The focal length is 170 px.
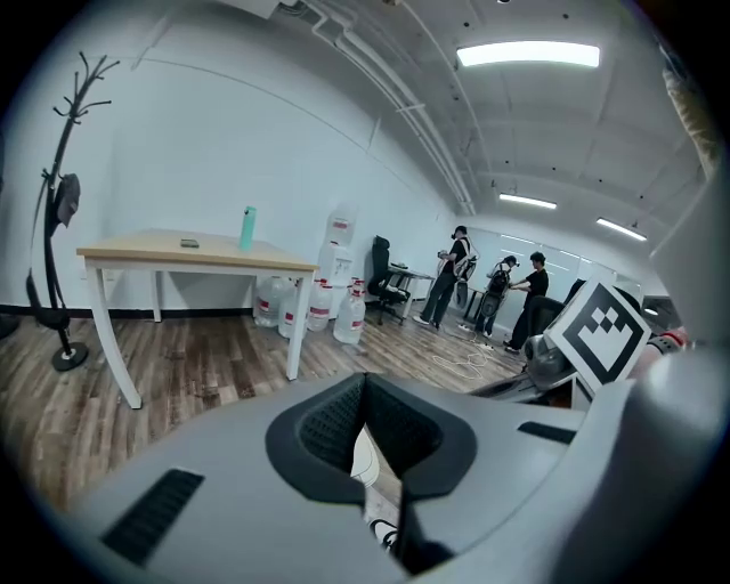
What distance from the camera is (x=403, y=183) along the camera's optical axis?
289.9 centimetres

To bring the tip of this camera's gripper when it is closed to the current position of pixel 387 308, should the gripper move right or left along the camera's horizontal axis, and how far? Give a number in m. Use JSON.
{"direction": "right", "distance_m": 0.362}

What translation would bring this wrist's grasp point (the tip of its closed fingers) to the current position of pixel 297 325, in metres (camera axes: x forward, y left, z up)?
(0.854, 0.404, -0.160)

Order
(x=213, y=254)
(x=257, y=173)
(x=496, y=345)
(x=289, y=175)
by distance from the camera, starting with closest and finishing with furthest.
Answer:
(x=213, y=254) < (x=257, y=173) < (x=289, y=175) < (x=496, y=345)

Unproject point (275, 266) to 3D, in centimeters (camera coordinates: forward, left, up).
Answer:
(75.4, 41.7, 10.5)

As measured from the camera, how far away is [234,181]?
4.108ft

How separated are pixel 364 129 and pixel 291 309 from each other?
2.596m

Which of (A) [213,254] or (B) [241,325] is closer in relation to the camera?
(A) [213,254]

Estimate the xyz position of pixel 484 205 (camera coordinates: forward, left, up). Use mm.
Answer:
(4757, -3888, 2727)

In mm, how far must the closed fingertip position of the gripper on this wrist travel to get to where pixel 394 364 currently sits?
1702

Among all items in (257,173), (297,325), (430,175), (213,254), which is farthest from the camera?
(430,175)

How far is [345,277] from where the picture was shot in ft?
7.274

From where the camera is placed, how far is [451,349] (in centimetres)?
229.1

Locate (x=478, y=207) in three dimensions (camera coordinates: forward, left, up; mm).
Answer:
(4880, -3741, 2718)

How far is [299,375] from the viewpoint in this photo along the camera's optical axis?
115.8 cm

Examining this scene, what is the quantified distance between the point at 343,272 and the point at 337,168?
133.9 cm

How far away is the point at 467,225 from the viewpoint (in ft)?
16.907

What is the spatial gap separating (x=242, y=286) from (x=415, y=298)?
421.9 cm

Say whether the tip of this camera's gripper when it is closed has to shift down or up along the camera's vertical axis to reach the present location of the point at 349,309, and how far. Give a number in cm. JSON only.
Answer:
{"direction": "down", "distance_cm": 15.3}

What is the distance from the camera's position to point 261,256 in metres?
0.783

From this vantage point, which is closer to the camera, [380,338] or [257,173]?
[257,173]

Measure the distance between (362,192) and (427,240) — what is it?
2442mm

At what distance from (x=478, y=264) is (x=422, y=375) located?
4.819 meters

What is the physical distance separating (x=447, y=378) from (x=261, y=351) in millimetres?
1770

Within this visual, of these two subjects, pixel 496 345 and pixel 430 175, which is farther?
pixel 430 175

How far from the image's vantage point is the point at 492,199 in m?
4.569

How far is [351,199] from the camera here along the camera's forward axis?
7.405 feet
